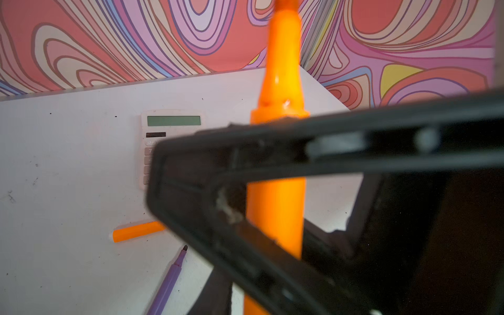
For alignment with the calculator, would you move the gripper left or right?
A. left
B. right
A
Give the along-axis distance from the fingertip plane to the calculator.
A. 27.5 cm
B. 19.3 cm
A
the purple pen relative to the jaws, all three axes please
A. left by 11.5 cm, up by 16.2 cm, forward by 5.6 cm
B. left by 11.5 cm, down by 16.2 cm, forward by 5.6 cm
C. right by 11.5 cm, up by 16.2 cm, forward by 5.6 cm
D. right by 11.5 cm, down by 16.2 cm, forward by 5.6 cm
B
